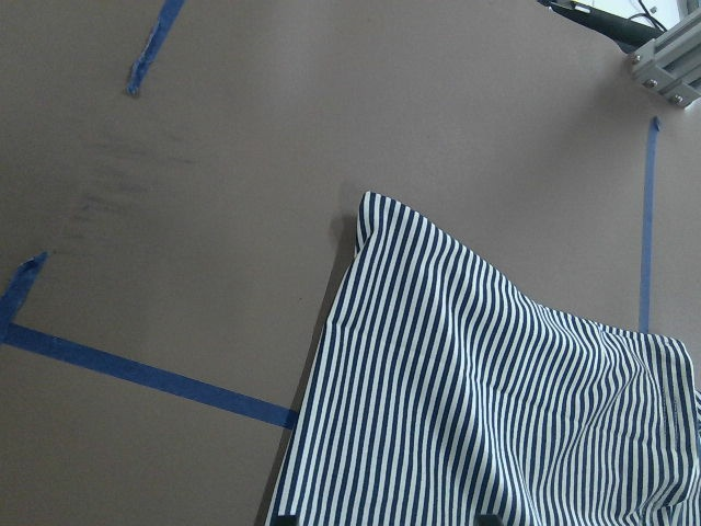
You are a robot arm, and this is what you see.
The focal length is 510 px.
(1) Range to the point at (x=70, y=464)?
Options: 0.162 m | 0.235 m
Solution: 0.235 m
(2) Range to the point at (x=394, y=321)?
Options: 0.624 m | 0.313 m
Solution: 0.313 m
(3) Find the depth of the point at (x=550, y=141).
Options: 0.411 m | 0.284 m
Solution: 0.411 m
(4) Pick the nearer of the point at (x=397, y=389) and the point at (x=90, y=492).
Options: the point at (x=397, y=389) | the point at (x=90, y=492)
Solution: the point at (x=90, y=492)
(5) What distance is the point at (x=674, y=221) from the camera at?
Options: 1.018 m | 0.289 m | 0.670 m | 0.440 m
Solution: 0.440 m
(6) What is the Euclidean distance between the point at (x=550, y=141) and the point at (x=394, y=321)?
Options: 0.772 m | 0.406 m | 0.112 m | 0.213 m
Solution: 0.213 m
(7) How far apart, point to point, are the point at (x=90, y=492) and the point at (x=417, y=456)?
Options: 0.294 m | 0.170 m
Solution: 0.170 m
